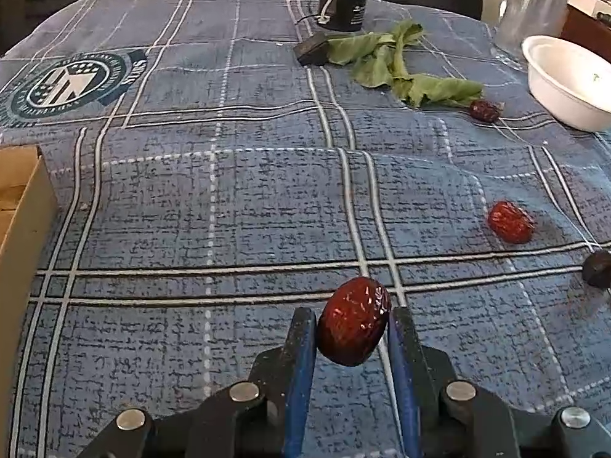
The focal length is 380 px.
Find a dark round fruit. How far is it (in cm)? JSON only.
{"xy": [352, 323], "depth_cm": 10.9}
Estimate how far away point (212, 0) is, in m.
0.441
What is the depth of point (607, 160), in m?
0.309
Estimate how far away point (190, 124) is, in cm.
23.6
